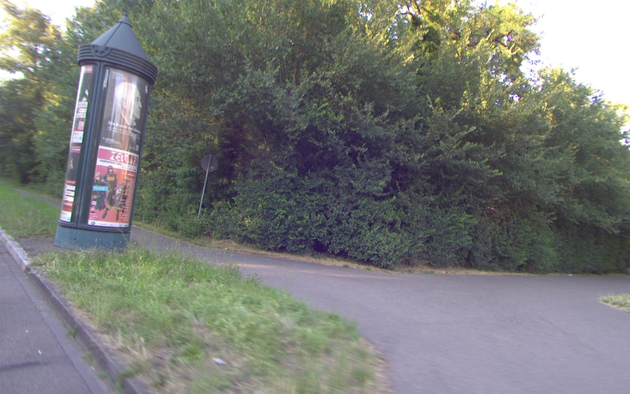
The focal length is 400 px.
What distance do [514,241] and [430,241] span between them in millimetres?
7411

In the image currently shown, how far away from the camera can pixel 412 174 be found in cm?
1445

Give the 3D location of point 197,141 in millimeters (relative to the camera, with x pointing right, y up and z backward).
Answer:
(-4736, 2147, -16139)

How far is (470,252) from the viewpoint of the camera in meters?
17.8

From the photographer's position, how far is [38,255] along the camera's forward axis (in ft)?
25.1

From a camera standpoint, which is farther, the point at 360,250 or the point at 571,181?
the point at 571,181

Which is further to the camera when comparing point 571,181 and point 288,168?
point 571,181

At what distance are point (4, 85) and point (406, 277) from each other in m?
56.2

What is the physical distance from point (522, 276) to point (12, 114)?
52.7 metres

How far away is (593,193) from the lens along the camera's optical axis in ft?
77.2

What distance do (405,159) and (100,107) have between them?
7954 mm

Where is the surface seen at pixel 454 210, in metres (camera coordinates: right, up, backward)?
(5.09, -0.47, -14.59)

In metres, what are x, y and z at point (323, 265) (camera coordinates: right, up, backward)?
(0.25, -2.00, -11.92)

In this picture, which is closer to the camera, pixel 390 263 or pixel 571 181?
pixel 390 263

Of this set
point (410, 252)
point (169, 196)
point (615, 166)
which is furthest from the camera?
point (615, 166)

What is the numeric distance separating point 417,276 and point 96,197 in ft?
29.7

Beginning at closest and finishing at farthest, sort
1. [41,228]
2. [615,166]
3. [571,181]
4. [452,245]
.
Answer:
[41,228]
[452,245]
[571,181]
[615,166]

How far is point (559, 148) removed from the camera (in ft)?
64.1

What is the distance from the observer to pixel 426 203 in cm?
1340

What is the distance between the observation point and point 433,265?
45.8 feet

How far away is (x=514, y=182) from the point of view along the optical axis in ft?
52.2

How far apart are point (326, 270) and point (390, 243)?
2.53 meters

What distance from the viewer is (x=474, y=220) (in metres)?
16.8
